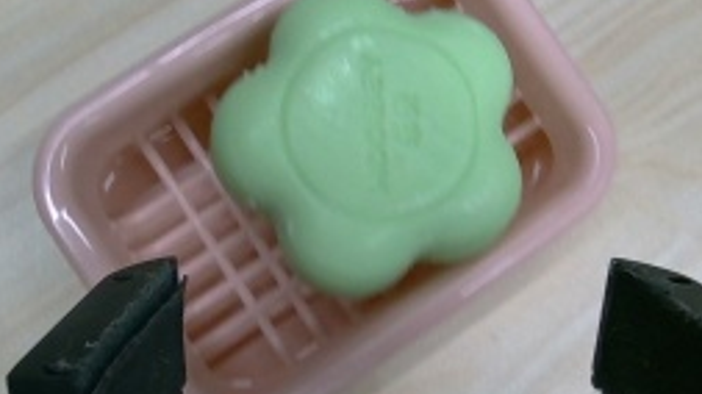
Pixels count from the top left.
Prompt: Would a gripper starting at the right edge of the image have more or less risk of hitting the pink ribbed soap dish located at [567, 92] than one at the left edge?
Response: More.

Prompt: If this picture were projected onto a translucent screen, which side would the pink ribbed soap dish located at [567, 92] be on for someone watching from behind it: right or left?
Response: Left.

